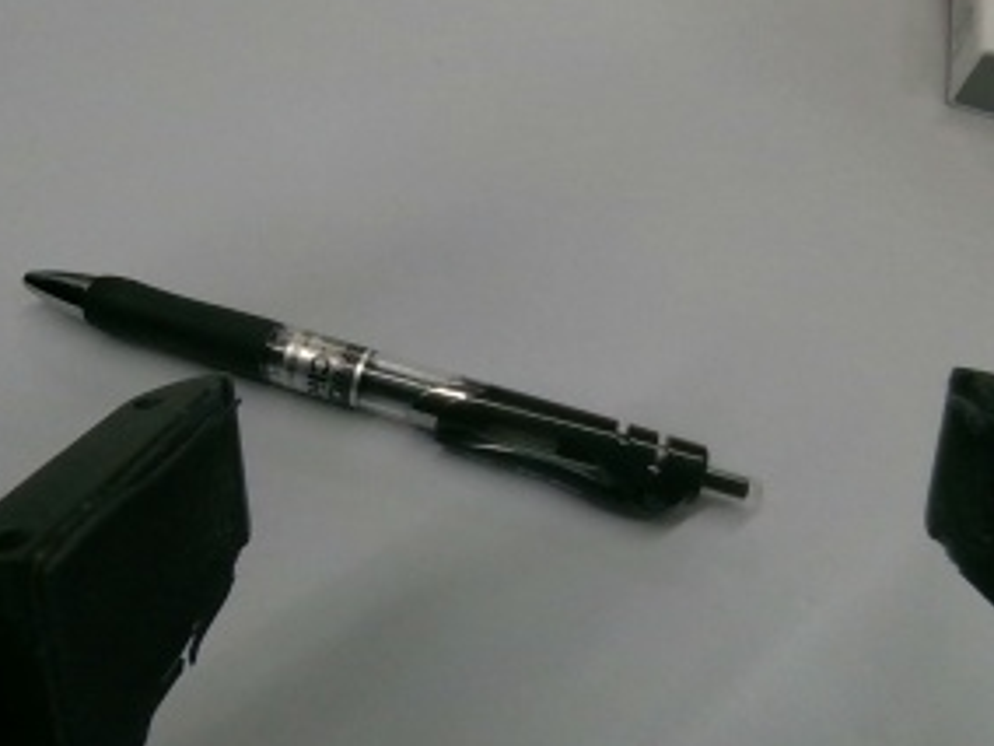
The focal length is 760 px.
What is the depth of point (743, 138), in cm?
21.1
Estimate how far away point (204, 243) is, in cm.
17.1
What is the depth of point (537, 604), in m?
0.130
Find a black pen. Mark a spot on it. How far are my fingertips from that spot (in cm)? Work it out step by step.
Where the fingertips would meet: pixel (577, 400), depth: about 11.2 cm
Black pen: pixel (645, 471), depth: about 13.8 cm
Forward = object depth - fingertip depth = 13.8 - 11.2 = 2.6 cm
Right of the fingertips: about 1.5 cm
Down from the fingertips: about 1.4 cm
Straight-line distance = sqrt(forward^2 + right^2 + down^2) = sqrt(2.6^2 + 1.5^2 + 1.4^2) = 3.3 cm
